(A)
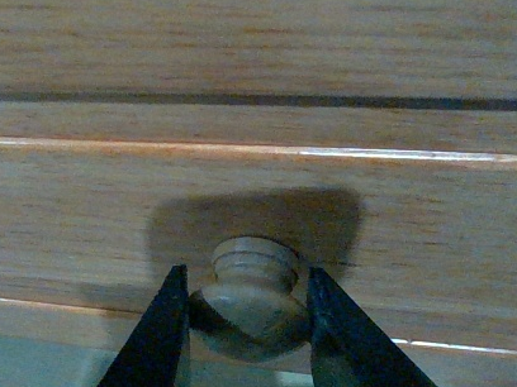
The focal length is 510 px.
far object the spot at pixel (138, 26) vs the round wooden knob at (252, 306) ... round wooden knob at (252, 306)
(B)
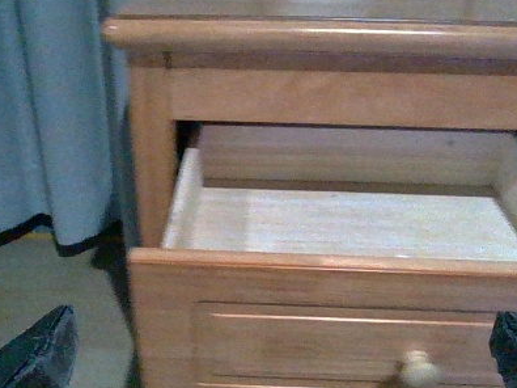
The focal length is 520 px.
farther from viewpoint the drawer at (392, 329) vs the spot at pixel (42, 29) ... spot at pixel (42, 29)
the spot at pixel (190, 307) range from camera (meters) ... 0.323
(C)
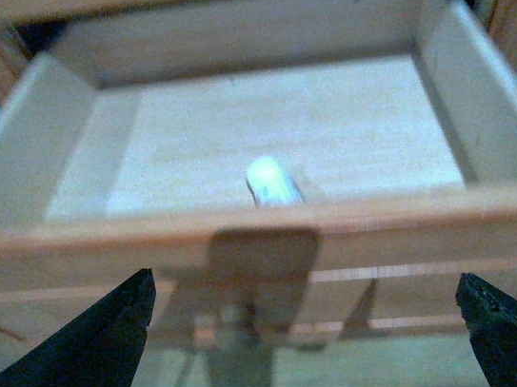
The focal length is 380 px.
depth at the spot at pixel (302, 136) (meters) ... 0.360
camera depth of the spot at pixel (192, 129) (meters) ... 0.388
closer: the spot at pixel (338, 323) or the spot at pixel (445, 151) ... spot at pixel (338, 323)
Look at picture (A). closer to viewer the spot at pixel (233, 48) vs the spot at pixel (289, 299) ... spot at pixel (233, 48)
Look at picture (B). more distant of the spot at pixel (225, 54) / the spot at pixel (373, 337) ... spot at pixel (225, 54)
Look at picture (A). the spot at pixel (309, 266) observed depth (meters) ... 0.108
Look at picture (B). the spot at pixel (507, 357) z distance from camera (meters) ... 0.096
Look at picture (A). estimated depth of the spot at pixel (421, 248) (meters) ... 0.100
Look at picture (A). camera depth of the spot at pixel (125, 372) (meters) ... 0.069
